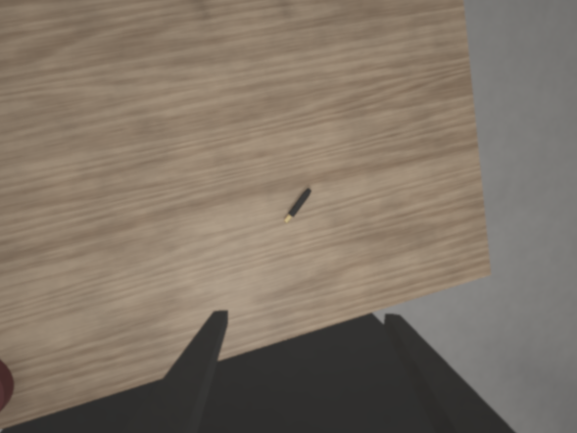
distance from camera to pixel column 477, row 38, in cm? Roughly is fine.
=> 118 cm
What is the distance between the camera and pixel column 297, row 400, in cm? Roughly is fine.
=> 76 cm
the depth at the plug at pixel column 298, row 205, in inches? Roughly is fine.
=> 15 in
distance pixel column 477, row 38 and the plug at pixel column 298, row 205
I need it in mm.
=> 1241 mm
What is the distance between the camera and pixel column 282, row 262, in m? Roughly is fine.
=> 0.40 m
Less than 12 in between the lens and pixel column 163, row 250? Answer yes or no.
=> No
